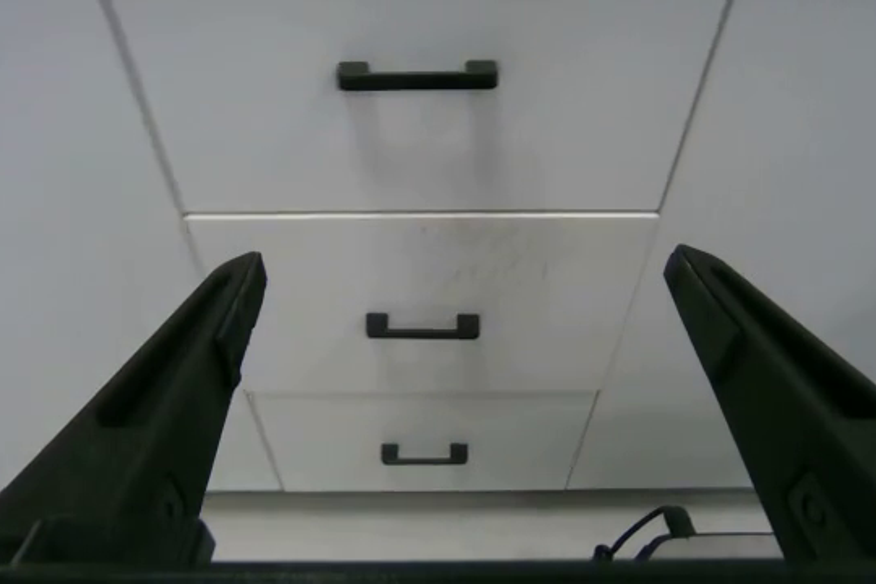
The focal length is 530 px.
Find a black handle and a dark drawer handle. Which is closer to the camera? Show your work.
Black handle: at (477, 78), depth ~ 33.7 cm
Dark drawer handle: at (456, 459), depth ~ 62.7 cm
Comparison: 33.7 < 62.7
Closer: black handle
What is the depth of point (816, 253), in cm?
45.6
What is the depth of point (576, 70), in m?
0.353
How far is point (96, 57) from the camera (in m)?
0.343
